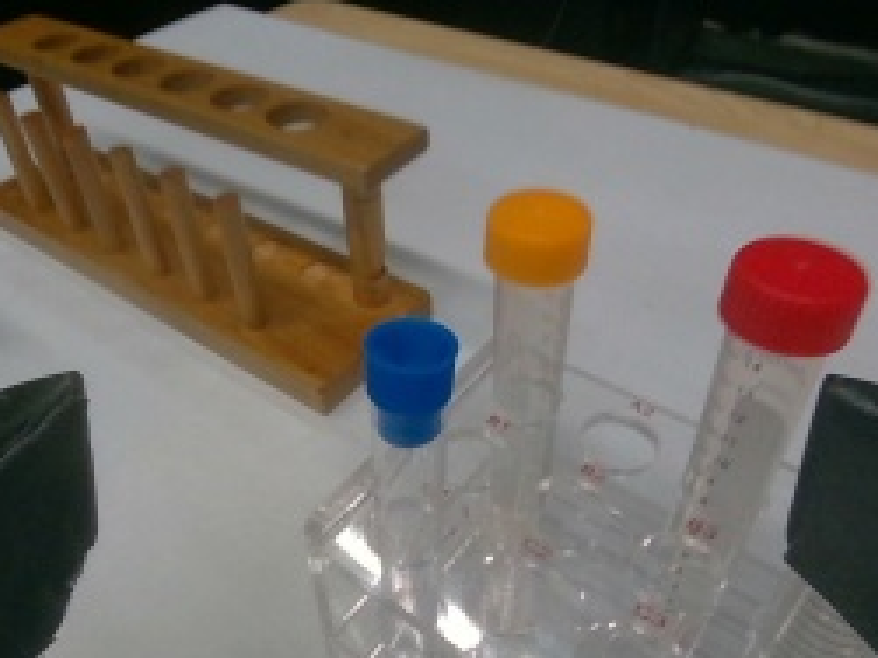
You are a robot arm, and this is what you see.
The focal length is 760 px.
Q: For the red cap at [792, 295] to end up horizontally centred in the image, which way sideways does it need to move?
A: left
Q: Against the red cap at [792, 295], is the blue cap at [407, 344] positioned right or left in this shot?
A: left
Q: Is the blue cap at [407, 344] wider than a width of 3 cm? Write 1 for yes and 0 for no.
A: 0
